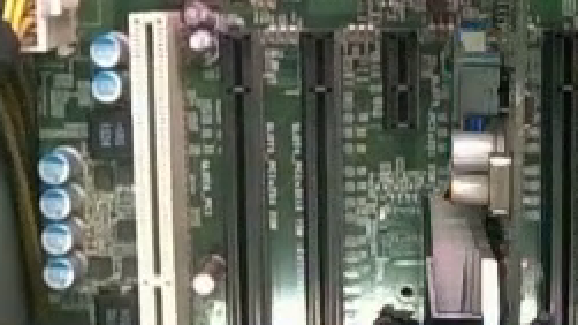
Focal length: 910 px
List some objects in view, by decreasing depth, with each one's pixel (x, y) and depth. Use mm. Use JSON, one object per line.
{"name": "blue silver capacitor", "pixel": [63, 273], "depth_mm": 230}
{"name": "blue silver capacitor", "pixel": [58, 203], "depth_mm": 228}
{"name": "blue silver capacitor", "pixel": [63, 164], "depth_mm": 228}
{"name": "blue silver capacitor", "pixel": [109, 86], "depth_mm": 226}
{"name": "blue silver capacitor", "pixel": [109, 49], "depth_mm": 226}
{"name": "black PCIe slot", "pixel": [399, 49], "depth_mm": 225}

